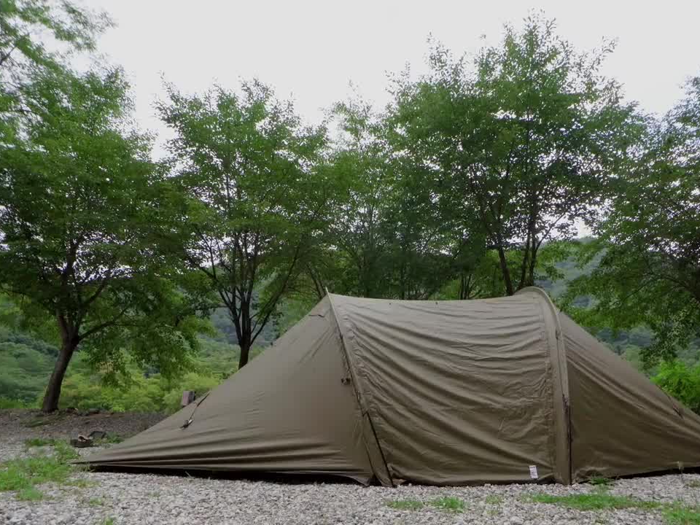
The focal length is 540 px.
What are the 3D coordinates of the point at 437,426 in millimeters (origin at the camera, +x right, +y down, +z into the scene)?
(900, 1690, 5540)

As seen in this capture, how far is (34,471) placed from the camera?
5486 mm

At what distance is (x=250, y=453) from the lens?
5.64 metres

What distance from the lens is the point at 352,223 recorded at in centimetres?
1442

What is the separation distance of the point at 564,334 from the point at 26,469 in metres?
5.77

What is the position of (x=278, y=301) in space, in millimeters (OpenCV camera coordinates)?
(-1796, 996, 14111)

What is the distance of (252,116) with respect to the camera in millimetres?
11629

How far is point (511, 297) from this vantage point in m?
7.36

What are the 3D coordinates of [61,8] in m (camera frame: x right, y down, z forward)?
(-6.56, -5.81, 13.01)

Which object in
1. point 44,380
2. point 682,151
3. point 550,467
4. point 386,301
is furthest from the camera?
point 44,380

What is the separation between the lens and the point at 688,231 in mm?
9875

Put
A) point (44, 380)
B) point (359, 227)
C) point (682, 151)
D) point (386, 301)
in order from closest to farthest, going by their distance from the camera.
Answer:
point (386, 301)
point (682, 151)
point (359, 227)
point (44, 380)

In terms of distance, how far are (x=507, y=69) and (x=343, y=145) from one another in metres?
5.72

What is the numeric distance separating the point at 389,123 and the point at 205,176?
4.97 m

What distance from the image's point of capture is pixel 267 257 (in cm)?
1181

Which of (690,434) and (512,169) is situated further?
(512,169)

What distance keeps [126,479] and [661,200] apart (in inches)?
399

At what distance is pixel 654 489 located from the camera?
4841 mm

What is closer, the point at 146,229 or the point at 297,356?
the point at 297,356

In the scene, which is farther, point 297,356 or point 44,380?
point 44,380

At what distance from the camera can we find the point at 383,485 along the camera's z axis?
206 inches

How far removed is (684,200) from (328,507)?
9518 millimetres

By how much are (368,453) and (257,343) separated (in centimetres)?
2387
